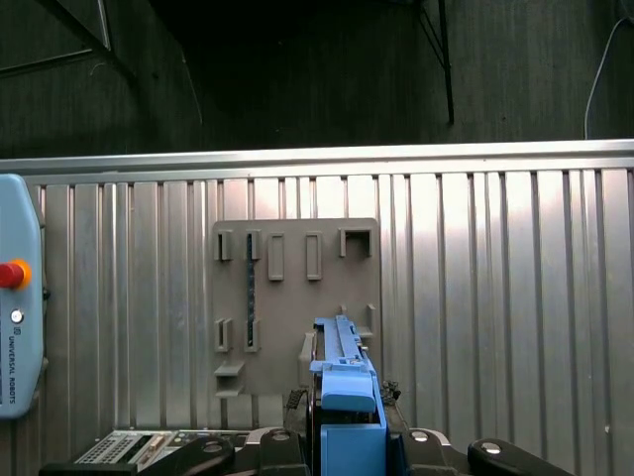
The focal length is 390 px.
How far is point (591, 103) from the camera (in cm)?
127.9
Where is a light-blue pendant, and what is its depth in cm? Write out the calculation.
Position in the image: (15, 298)
Edges: (22, 178), (22, 416)
Span in the image = 416 - 178 = 238 px
Actual span ≈ 28.4 cm
Depth = focal length × actual span / span in the image = 390 × 28.4 / 238 = 46.5 cm
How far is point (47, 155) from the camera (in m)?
1.347
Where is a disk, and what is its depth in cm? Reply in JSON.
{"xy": [342, 381], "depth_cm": 13.1}
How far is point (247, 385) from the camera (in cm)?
48.4
